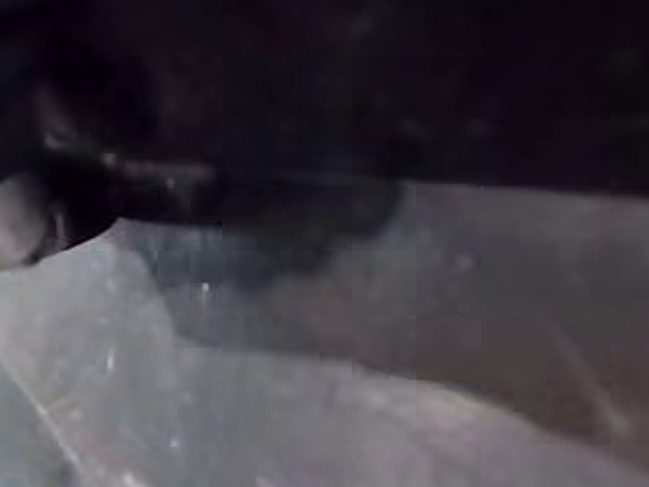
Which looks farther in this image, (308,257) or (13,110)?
(308,257)

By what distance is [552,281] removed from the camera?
75 millimetres

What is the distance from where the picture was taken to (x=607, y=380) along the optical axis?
0.231 feet

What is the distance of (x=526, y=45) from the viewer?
8.8cm

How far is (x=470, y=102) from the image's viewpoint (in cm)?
9.3

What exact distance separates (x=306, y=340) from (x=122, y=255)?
58 millimetres

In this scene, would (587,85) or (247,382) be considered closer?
(587,85)

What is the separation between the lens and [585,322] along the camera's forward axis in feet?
0.237

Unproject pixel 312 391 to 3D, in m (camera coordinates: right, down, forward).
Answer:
(-0.002, 0.022, 0.098)

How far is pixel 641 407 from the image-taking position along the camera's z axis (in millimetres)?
70

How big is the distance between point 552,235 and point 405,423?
29 millimetres

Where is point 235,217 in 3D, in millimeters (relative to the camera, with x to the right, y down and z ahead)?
(-14, -4, 104)

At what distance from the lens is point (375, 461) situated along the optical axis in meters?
0.090

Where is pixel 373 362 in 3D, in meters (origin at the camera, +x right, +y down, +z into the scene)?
(0.006, 0.015, 0.088)

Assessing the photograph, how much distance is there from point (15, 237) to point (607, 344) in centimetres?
7.7

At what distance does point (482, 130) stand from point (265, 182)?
0.107 ft

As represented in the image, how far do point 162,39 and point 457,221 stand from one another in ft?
0.151

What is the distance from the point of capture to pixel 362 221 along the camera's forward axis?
94 millimetres

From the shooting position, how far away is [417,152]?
9.5 centimetres
